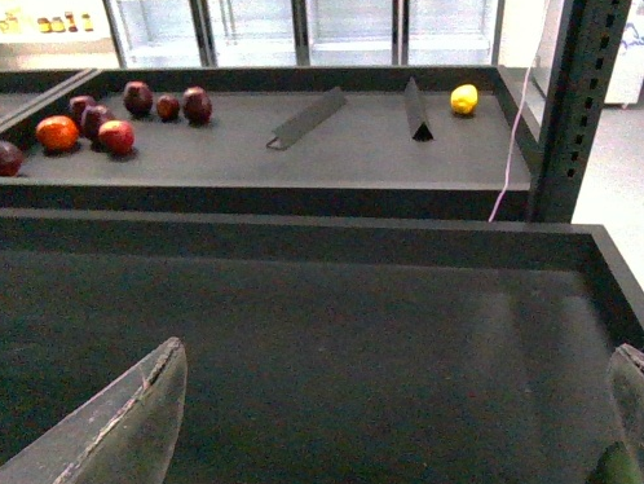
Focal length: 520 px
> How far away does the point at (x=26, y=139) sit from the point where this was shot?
124.1cm
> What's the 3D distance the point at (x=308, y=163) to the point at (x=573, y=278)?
57.9cm
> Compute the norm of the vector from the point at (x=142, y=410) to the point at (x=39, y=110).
140.1cm
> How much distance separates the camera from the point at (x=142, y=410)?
8.2cm
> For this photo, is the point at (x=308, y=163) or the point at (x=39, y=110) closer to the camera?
the point at (x=308, y=163)
